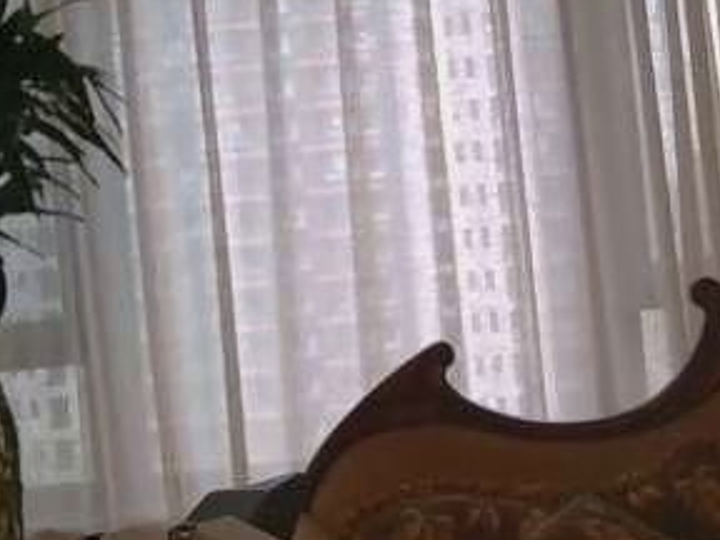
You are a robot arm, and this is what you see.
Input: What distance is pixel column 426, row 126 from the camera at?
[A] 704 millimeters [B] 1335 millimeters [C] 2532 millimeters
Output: [C]
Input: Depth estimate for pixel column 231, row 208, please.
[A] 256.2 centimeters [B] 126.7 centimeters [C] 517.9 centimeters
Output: [A]
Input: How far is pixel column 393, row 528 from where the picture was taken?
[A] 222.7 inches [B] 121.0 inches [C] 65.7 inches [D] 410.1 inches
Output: [C]
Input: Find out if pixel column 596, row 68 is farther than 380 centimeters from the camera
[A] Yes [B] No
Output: [B]
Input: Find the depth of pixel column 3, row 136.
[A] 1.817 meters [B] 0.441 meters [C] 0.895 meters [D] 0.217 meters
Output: [A]
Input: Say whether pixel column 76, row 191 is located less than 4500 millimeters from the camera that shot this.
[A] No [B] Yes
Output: [B]
